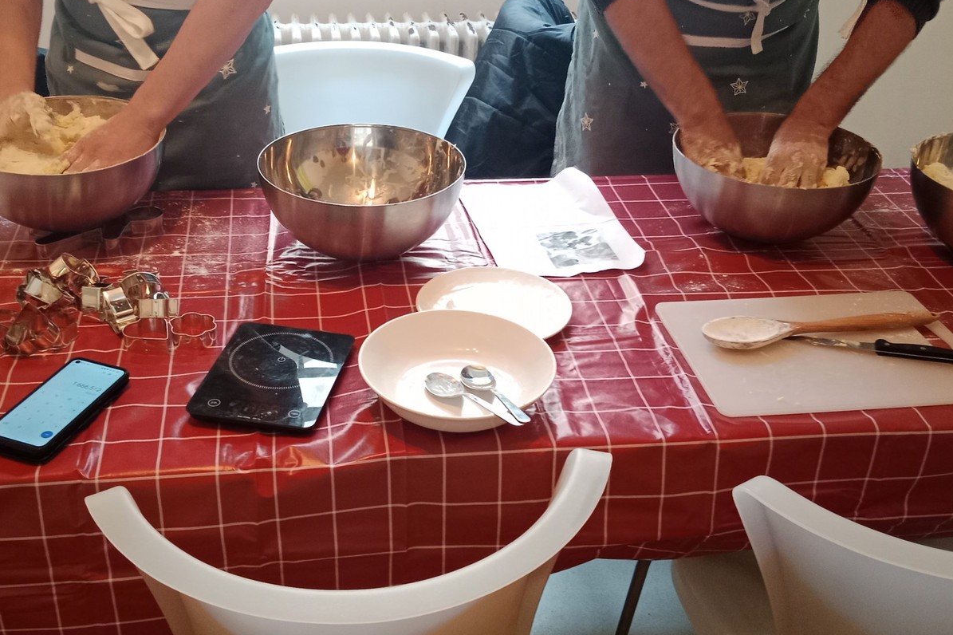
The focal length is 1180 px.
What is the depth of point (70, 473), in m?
1.121
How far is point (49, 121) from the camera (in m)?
1.545
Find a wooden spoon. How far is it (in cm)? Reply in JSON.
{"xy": [784, 329], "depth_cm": 133.2}
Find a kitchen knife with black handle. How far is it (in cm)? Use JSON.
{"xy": [897, 349], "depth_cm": 131.8}
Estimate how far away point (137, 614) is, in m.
1.209
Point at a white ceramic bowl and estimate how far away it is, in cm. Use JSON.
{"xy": [449, 355], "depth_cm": 129.3}
